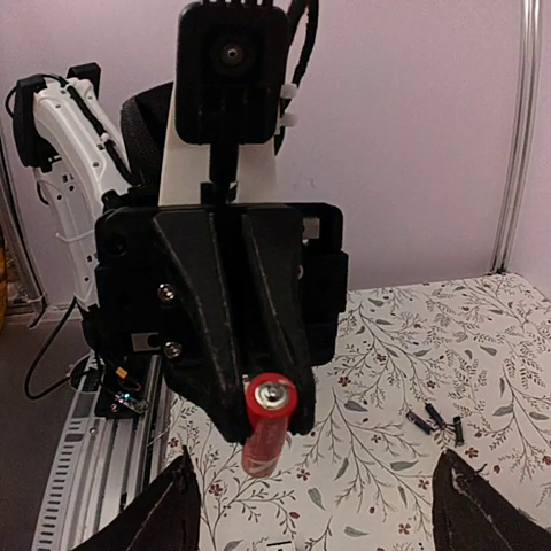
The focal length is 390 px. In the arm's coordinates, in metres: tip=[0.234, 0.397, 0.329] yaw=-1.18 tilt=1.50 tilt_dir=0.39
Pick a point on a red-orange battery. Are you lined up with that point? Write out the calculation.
Red-orange battery: at (270, 393)
Going straight down, the gripper lands at: (314, 472)
Error right in the picture ≈ -0.007 m
Error up in the picture ≈ -0.002 m
Picture right, in the arm's axes = (cos(yaw), sin(yaw)) = (cos(-1.18), sin(-1.18)) = (0.381, -0.925)
Picture up, in the arm's axes = (-sin(yaw), cos(yaw)) = (0.925, 0.381)
Move = error right × picture right + error up × picture up = -0.007 × (0.381, -0.925) + (-0.002) × (0.925, 0.381) = (-0.005, 0.006) m
New position = tip + move = (0.234, 0.397) + (-0.005, 0.006) = (0.229, 0.403) m
Distance to move = √((-0.005)² + 0.006²) = 0.008 m
Lined up (within 0.02 m)? 0.008 < 0.02, so yes
